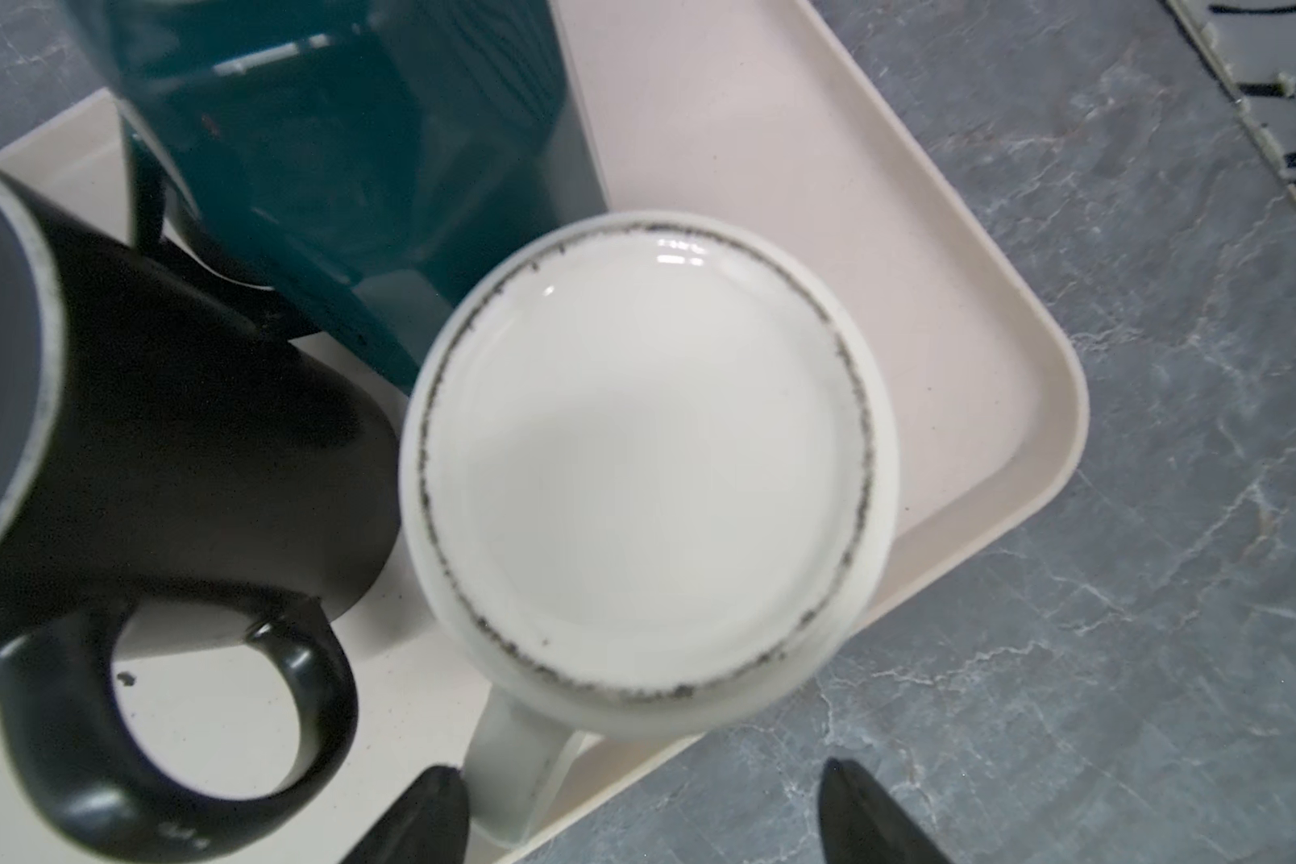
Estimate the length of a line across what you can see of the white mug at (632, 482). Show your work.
True size ≈ 7.7 cm
Opposite edges: (422, 591), (872, 359)
Size in the image = √((872 - 422)² + (591 - 359)²) = 506 px
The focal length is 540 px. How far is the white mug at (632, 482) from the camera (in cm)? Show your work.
Distance = focal length · true size / size in the image = 540 · 7.7 / 506 = 8.2 cm
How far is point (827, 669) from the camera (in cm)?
15.6
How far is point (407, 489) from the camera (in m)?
0.083
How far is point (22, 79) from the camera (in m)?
0.208
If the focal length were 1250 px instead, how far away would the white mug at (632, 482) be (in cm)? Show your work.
Distance = focal length · true size / size in the image = 1250 · 7.7 / 506 = 19.0 cm
